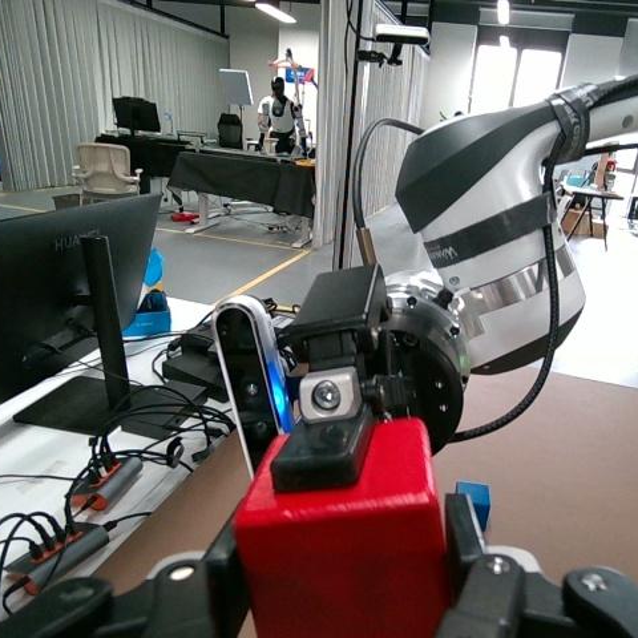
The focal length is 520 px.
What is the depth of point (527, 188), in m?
0.36
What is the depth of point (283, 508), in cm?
11.9
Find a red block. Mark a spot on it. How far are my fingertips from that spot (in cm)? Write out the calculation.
Where the fingertips would meet: pixel (357, 519), depth: about 16.4 cm
Red block: pixel (346, 561), depth: about 11.7 cm
Forward = object depth - fingertip depth = 11.7 - 16.4 = -4.7 cm
Right of the fingertips: about 0.0 cm
Down from the fingertips: about -0.8 cm
Distance = sqrt(forward^2 + right^2 + down^2) = sqrt((-4.7)^2 + 0.0^2 + (-0.8)^2) = 4.8 cm
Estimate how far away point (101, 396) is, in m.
1.02
